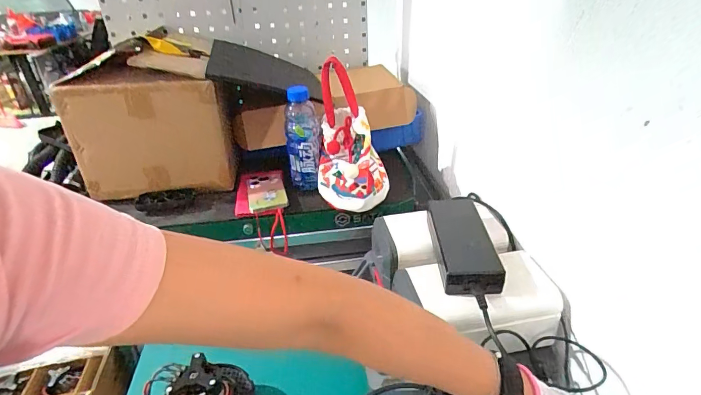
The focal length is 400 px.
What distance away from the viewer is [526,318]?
19.36 inches

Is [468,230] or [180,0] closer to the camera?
[468,230]

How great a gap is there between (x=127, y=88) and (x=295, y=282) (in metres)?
0.612

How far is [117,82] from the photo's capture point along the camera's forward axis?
685 mm

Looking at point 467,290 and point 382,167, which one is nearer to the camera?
point 467,290

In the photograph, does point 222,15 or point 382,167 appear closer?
point 382,167

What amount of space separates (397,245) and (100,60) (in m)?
0.585

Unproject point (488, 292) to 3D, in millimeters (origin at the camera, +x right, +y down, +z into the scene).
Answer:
(170, 117, 488)

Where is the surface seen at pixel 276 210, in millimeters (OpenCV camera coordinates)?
(-139, 24, 748)

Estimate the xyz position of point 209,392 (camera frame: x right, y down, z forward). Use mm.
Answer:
(-168, 231, 472)

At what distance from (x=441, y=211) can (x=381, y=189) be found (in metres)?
0.146

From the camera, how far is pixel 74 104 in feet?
2.328

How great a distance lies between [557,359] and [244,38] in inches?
38.01

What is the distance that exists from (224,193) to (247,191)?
6.2cm

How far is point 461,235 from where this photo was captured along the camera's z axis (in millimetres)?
623

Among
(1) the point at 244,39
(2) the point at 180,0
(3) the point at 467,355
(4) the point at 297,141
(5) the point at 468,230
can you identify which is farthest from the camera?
(1) the point at 244,39

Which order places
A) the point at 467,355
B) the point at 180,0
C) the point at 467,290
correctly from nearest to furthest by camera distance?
the point at 467,355 < the point at 467,290 < the point at 180,0

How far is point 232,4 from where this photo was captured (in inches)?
38.04

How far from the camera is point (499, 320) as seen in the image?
48.7 centimetres

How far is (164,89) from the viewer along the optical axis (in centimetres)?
72.2

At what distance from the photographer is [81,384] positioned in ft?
3.521

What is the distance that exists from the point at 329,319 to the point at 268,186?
577 mm

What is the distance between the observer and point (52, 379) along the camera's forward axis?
106.1 cm
